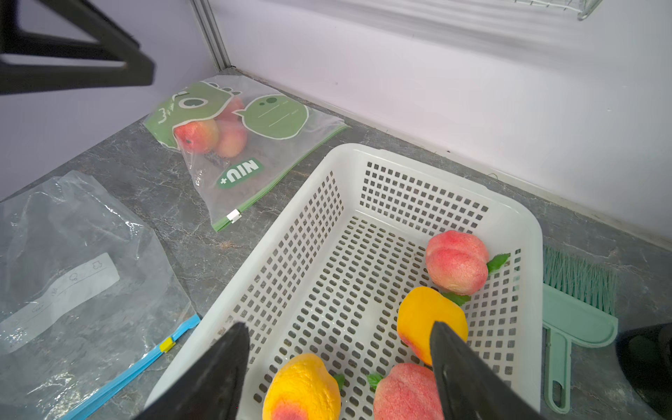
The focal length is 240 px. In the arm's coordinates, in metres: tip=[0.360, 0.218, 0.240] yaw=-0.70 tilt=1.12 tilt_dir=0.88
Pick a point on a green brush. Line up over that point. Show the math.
Green brush: at (579, 285)
Spot straight below the gripper: (343, 377)
Gap right in the picture ≈ 0.325 m
Gap up in the picture ≈ 0.100 m
Picture right, in the arm's axes = (cos(yaw), sin(yaw)) = (cos(-0.70), sin(-0.70)) = (0.765, -0.644)
Picture up, in the arm's axes = (-sin(yaw), cos(yaw)) = (0.644, 0.765)
Move = gap right × picture right + gap up × picture up = 0.325 × (0.765, -0.644) + 0.100 × (0.644, 0.765) = (0.313, -0.133) m
Target = tip + move = (0.360, 0.218) + (0.313, -0.133) = (0.673, 0.085) m
Distance to move = √(0.313² + (-0.133)²) = 0.340 m
Lined up before the move (within 0.02 m)? 0.340 ≥ 0.02, so no
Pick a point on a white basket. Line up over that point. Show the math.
White basket: at (320, 285)
Spot straight below the gripper: (343, 377)
Gap right in the picture ≈ -0.032 m
Gap up in the picture ≈ 0.102 m
Picture right, in the arm's axes = (cos(yaw), sin(yaw)) = (cos(-0.70), sin(-0.70)) = (0.765, -0.644)
Picture up, in the arm's axes = (-sin(yaw), cos(yaw)) = (0.644, 0.765)
Move = gap right × picture right + gap up × picture up = -0.032 × (0.765, -0.644) + 0.102 × (0.644, 0.765) = (0.041, 0.099) m
Target = tip + move = (0.360, 0.218) + (0.041, 0.099) = (0.401, 0.317) m
Distance to move = √(0.041² + 0.099²) = 0.107 m
Lined up before the move (within 0.02 m)? 0.107 ≥ 0.02, so no
